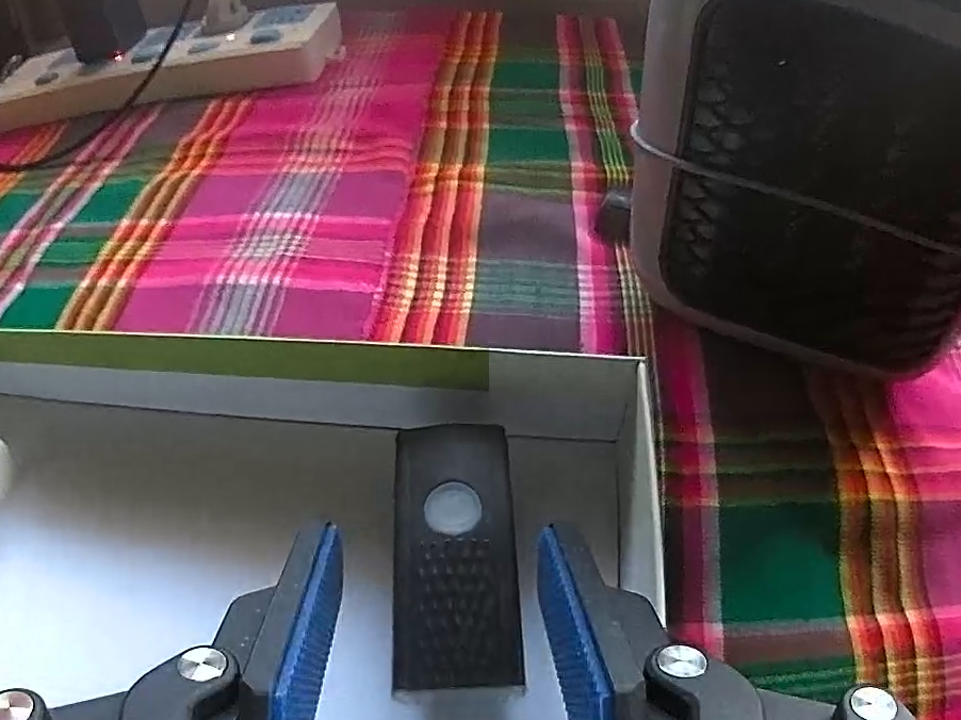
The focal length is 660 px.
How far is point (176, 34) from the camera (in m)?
0.330
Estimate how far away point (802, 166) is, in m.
0.139
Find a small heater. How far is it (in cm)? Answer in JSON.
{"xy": [849, 99], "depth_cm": 12.1}
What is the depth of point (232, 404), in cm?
18.2
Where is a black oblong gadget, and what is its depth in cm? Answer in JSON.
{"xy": [452, 584], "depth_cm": 13.1}
